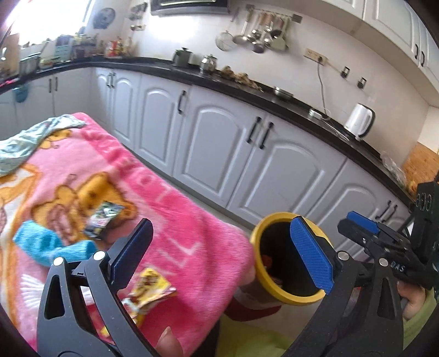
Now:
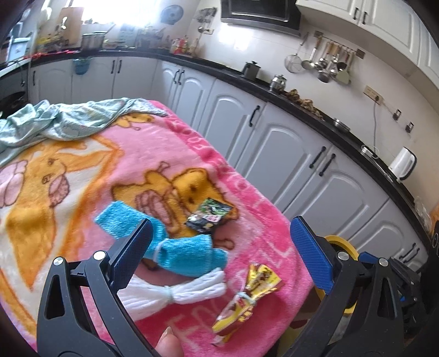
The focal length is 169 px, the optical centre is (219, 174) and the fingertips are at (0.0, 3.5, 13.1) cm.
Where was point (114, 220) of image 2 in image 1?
[24, 238]
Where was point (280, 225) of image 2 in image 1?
[186, 216]
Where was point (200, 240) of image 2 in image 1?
[77, 246]
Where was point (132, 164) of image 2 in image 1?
[46, 183]
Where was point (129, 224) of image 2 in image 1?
[33, 238]
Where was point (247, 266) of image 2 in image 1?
[141, 269]
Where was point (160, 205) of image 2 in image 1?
[64, 217]
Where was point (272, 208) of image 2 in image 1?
[179, 199]
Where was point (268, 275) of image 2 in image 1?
[154, 280]
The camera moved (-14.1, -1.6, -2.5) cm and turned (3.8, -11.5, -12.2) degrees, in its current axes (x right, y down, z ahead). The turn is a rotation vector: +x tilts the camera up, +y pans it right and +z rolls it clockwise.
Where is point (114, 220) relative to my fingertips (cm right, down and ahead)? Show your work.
Same point in image 1: (24, 238)
Lens distortion: too large to triangulate
Estimated depth ≈ 17.3 cm
Right of the camera ≈ -13.0 cm
Down from the camera ≈ 5.7 cm
Offset = (right, down, depth) − fingertips = (-13.0, 5.7, 17.3) − (0.0, 3.5, 13.1) = (-13.0, 2.2, 4.2) cm
Is that point where the fingertips would close? no
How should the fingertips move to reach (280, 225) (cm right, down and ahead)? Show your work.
Same point in image 1: (186, 216)
Lens distortion: too large to triangulate
Estimated depth ≈ 32.0 cm
Right of the camera ≈ 12.5 cm
Down from the camera ≈ 10.3 cm
Offset = (right, down, depth) − fingertips = (12.5, 10.3, 32.0) − (0.0, 3.5, 13.1) = (12.5, 6.8, 18.9) cm
Is that point where the fingertips would close? no
